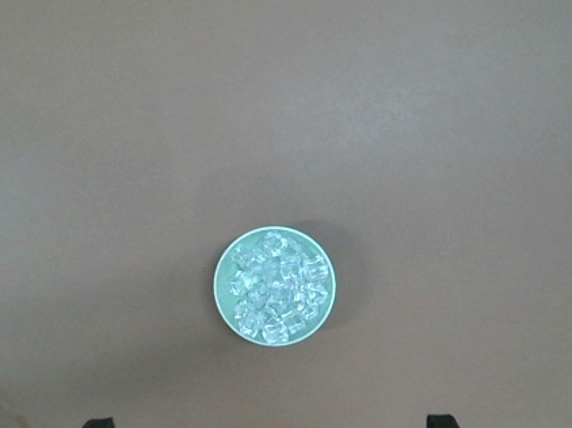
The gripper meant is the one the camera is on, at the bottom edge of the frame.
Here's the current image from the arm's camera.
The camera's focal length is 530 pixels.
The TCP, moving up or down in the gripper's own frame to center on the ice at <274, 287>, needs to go 5 centimetres down.
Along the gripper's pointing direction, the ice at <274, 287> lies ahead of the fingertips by 43 centimetres.
